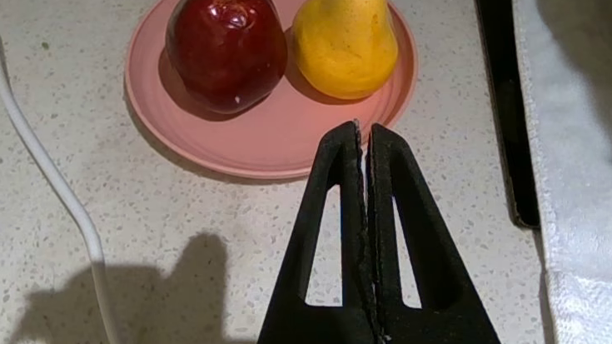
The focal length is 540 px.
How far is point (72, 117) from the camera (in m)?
0.373
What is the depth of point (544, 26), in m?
0.408
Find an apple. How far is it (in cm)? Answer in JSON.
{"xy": [226, 47], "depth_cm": 31.6}
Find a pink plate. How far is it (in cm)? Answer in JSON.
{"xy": [256, 145], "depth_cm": 35.8}
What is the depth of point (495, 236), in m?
0.328
